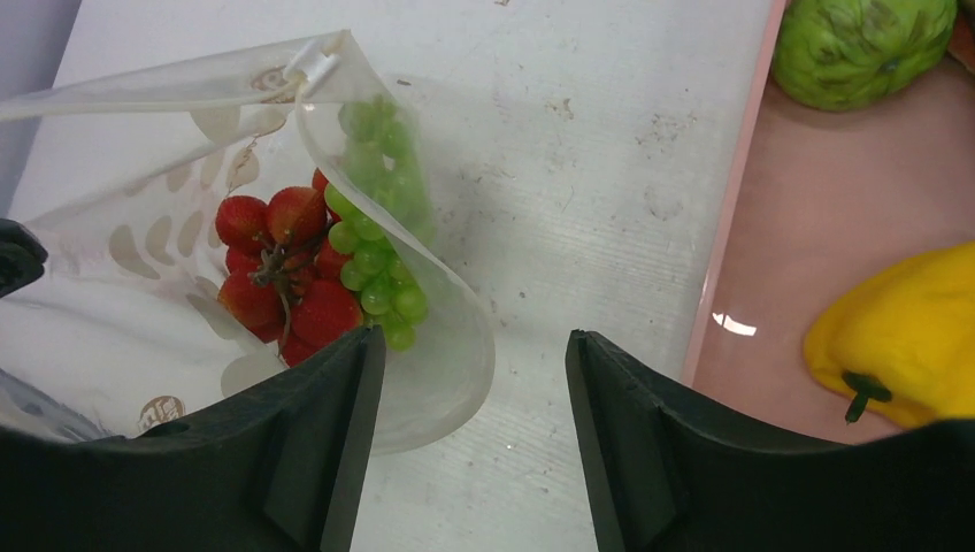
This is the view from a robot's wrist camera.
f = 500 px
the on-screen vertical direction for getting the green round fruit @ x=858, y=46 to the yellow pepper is down
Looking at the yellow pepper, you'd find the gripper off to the left in this shot.
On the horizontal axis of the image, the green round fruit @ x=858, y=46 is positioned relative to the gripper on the right.
